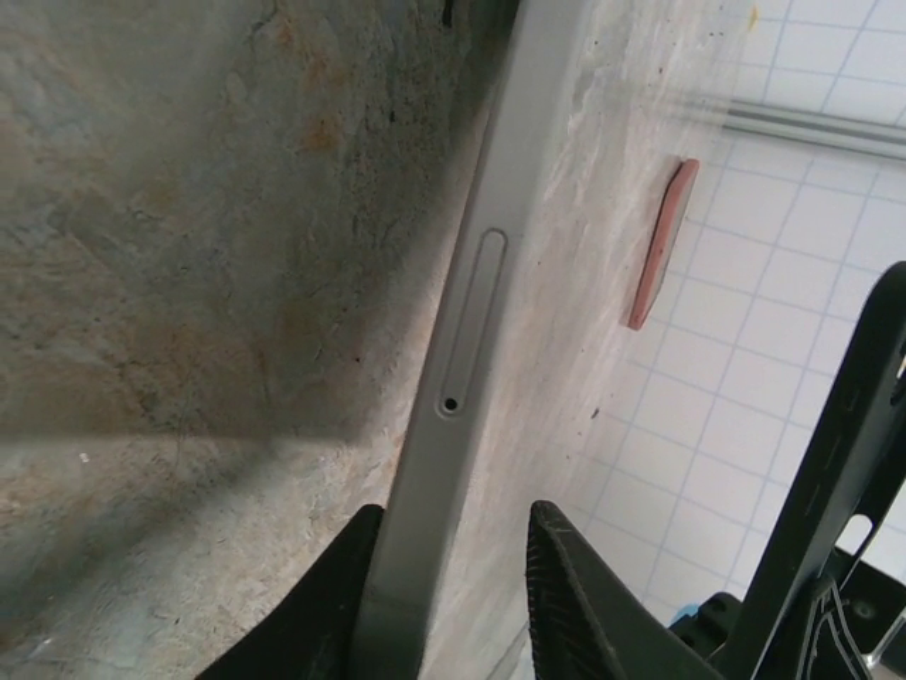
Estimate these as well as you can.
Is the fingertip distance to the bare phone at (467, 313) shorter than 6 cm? Yes.
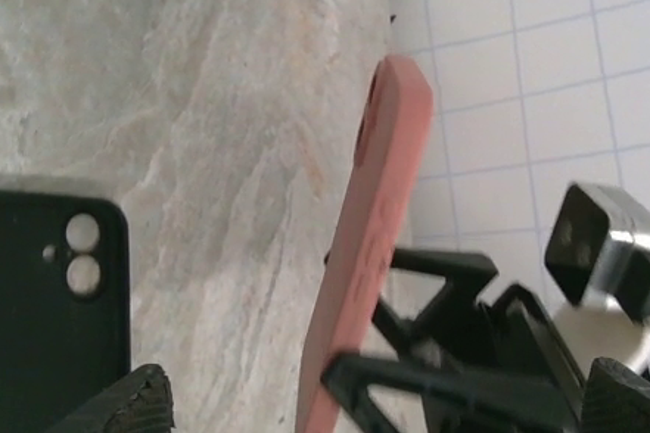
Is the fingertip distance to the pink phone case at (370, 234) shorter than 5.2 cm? No.
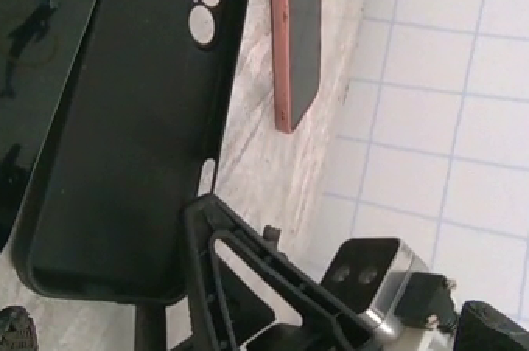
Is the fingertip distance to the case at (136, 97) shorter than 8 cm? No.
